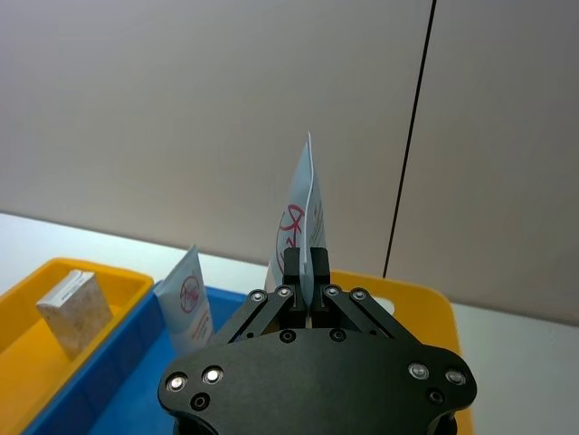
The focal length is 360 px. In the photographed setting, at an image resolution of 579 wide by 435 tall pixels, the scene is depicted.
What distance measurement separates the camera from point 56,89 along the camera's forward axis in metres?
0.550

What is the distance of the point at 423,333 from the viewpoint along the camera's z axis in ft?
1.267

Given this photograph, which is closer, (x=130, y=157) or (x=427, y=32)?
(x=427, y=32)

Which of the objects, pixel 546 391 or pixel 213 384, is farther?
pixel 546 391

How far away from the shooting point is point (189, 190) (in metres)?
0.585

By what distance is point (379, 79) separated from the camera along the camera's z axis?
0.429 metres

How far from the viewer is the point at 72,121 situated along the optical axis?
57.5cm

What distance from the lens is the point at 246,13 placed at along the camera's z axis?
1.423 ft

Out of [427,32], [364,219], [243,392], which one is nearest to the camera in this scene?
[243,392]

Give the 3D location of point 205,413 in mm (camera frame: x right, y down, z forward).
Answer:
(-23, 53, 95)

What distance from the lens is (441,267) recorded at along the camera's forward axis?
0.540m

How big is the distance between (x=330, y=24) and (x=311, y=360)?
1.348 ft

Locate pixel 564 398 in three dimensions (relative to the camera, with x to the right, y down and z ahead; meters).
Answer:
(0.324, 0.217, 0.418)

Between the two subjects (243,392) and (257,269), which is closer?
(243,392)

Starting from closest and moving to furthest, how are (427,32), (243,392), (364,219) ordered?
(243,392) → (427,32) → (364,219)

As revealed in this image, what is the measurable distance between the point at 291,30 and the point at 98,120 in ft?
1.125

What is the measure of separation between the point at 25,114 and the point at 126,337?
17.33 inches

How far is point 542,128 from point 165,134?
50.1cm

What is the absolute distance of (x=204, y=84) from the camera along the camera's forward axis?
1.580 ft

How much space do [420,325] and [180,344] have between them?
0.854ft

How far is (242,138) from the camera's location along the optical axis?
0.506m

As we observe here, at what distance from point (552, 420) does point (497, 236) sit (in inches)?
8.79

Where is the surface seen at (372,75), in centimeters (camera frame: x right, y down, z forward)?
(9.8, -17.0, 42.9)
